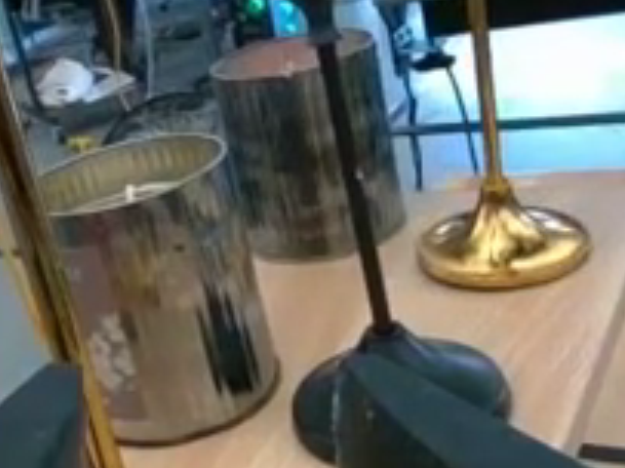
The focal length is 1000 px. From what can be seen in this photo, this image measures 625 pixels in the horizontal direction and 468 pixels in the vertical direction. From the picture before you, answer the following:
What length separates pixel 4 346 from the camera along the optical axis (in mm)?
2767

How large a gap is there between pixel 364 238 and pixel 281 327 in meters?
0.091

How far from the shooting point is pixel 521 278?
405 mm

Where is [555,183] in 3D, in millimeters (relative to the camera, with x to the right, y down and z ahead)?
(110, -24, 498)

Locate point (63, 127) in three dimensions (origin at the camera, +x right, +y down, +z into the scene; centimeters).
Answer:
(-121.7, -51.8, 473.1)

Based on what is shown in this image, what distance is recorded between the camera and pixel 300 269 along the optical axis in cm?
45.7

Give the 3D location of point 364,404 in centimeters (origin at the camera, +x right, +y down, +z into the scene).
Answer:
(0.4, 1.6, 9.9)

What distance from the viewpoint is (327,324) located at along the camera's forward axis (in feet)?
1.323

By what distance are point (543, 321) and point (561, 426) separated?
6.7 cm

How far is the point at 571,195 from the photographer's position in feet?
1.570

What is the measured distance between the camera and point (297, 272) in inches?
17.88

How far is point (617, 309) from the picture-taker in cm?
38.4

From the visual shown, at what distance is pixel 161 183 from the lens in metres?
0.352

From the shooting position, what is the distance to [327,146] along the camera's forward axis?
0.442m
